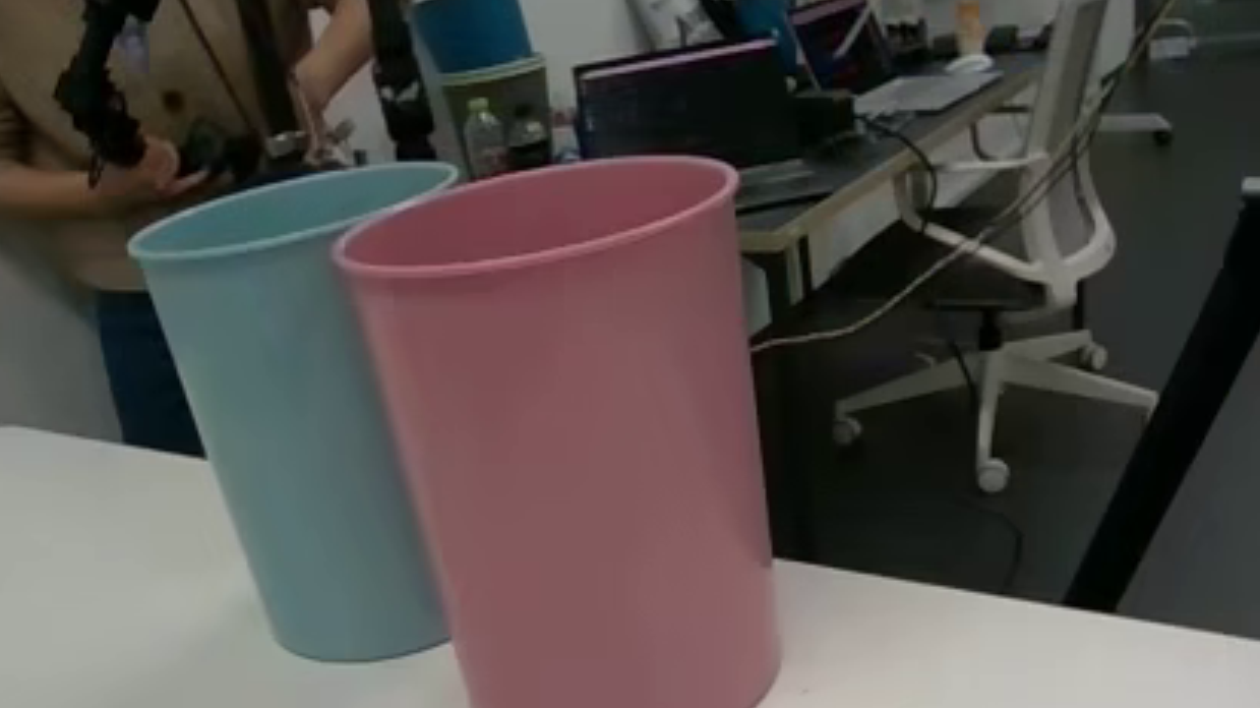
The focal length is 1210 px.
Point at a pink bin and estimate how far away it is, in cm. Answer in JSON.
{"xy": [572, 413], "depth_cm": 43.6}
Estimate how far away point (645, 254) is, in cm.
41.9
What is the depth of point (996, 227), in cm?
198.6
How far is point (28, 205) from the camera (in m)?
1.478
